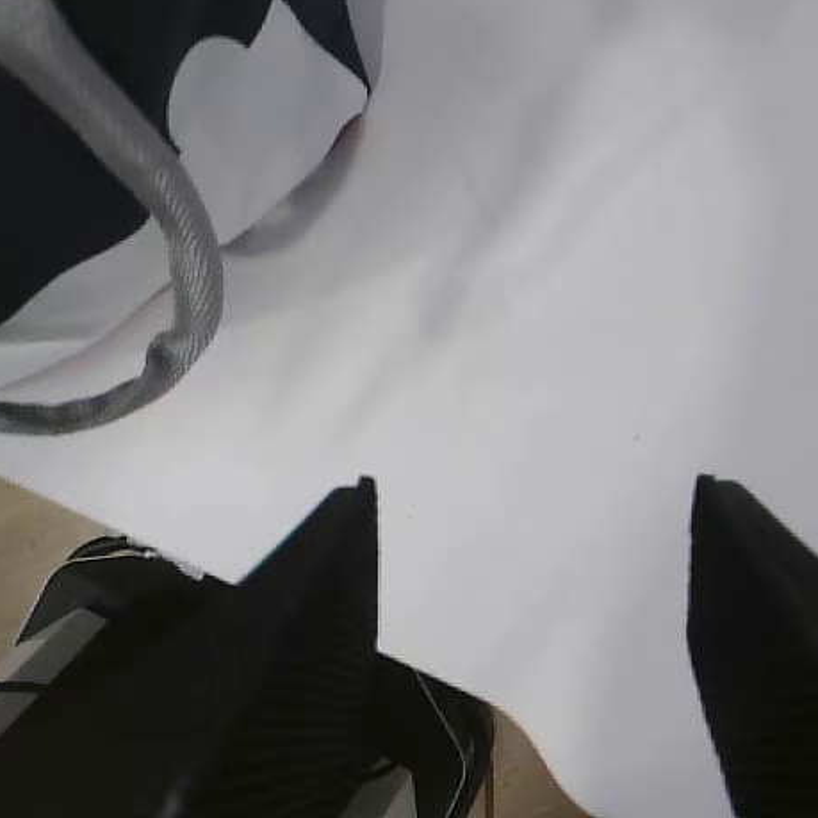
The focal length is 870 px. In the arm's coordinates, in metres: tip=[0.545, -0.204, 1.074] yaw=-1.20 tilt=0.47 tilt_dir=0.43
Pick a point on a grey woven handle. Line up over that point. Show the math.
Grey woven handle: pixel (11, 16)
Going straight down, the gripper lands at: (536, 438)
Error right in the image ~ -0.117 m
Error up in the image ~ 0.107 m
Image right, in the arm's axes = (cos(yaw), sin(yaw)) = (cos(-1.20), sin(-1.20)) = (0.362, -0.932)
Image up, in the arm's axes = (-sin(yaw), cos(yaw)) = (0.932, 0.362)
Move = error right * image right + error up * image up = -0.117 * (0.362, -0.932) + 0.107 * (0.932, 0.362) = (0.057, 0.148) m
Target = tip + move = (0.545, -0.204) + (0.057, 0.148) = (0.602, -0.056) m
Distance to move = sqrt(0.057**2 + 0.148**2) = 0.159 m
Lined up before moving (within 0.02 m)? 0.159 >= 0.02, so no
